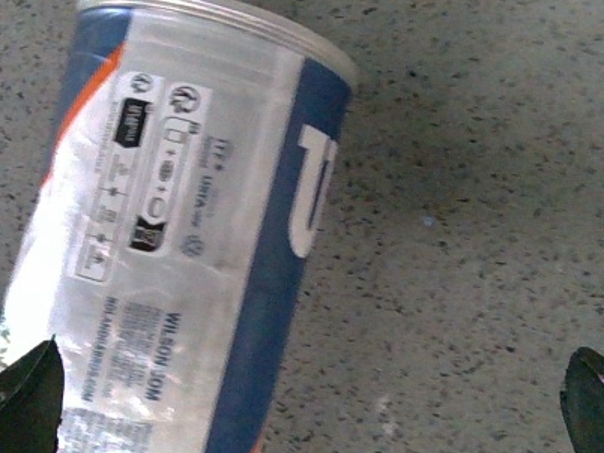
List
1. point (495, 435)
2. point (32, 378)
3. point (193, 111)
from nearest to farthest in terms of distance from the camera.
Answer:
point (32, 378) < point (193, 111) < point (495, 435)

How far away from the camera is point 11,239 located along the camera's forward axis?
0.658 ft

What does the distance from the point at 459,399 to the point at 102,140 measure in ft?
0.42

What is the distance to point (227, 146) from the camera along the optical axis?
5.07 inches

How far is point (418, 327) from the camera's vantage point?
0.19 metres

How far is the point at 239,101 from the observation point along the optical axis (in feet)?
0.42

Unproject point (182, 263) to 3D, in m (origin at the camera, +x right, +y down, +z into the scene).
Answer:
(-0.026, 0.008, 0.128)

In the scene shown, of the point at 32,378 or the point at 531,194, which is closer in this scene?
the point at 32,378

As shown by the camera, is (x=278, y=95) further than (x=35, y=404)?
Yes

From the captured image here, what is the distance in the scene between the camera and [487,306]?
18.6cm

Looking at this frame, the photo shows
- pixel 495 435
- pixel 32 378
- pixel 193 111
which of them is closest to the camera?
pixel 32 378

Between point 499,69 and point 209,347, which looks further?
point 499,69

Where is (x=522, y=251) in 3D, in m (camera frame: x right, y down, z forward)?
(0.066, 0.008, 0.186)

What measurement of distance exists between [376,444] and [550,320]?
0.07 meters

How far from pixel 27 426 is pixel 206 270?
0.05 metres

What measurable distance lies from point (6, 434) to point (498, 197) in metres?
0.15

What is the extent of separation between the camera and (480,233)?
0.19 m

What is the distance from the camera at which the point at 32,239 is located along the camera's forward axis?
0.445ft

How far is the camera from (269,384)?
146 millimetres

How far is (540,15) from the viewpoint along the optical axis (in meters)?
0.19

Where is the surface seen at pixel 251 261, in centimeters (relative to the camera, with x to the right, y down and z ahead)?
(-1.1, 0.8, 13.4)

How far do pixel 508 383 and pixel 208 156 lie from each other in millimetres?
118
